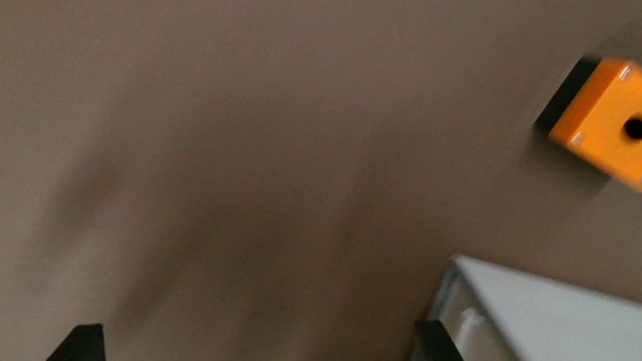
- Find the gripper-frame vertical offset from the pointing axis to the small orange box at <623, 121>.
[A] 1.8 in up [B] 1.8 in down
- A
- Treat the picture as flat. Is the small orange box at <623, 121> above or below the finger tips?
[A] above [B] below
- A
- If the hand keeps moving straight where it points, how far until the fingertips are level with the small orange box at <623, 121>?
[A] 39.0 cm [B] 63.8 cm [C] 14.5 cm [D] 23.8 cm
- D
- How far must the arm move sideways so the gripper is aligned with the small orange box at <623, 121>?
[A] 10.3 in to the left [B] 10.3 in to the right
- B
